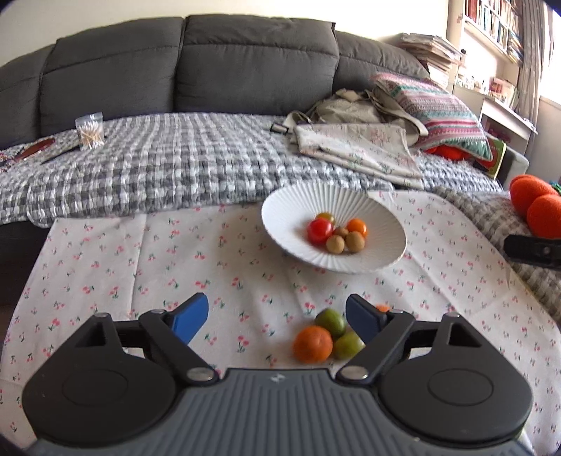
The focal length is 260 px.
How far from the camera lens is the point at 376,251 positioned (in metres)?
0.347

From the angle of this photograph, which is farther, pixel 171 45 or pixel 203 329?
pixel 171 45

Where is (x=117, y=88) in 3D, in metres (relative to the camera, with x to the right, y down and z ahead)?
(-0.551, -0.507, 0.676)

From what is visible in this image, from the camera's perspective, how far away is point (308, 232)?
1.212 ft

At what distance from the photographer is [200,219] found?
0.401 m

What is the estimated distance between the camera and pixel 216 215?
16.28 inches

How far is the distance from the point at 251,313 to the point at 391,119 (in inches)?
27.82

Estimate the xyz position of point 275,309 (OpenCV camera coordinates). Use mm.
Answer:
(-2, 83, 282)

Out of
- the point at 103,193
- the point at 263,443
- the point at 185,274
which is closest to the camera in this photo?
the point at 263,443

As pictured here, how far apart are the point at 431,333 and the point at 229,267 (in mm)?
275

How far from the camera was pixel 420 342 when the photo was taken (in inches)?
3.18

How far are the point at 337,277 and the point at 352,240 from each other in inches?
2.30

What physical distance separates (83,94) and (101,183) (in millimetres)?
627

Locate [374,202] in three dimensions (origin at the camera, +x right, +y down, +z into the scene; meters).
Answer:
(0.169, -0.056, 0.423)

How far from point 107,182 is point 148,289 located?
0.228 m

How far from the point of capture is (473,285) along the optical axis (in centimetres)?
32.6

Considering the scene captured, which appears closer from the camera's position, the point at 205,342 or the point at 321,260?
the point at 205,342

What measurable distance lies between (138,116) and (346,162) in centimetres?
66.1

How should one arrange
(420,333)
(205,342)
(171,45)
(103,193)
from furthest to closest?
(171,45) > (103,193) > (205,342) > (420,333)

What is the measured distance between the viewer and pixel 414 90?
0.668 meters

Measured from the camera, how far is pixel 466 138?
60.4 centimetres

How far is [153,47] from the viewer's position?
0.675m

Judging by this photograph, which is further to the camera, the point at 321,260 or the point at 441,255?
the point at 441,255
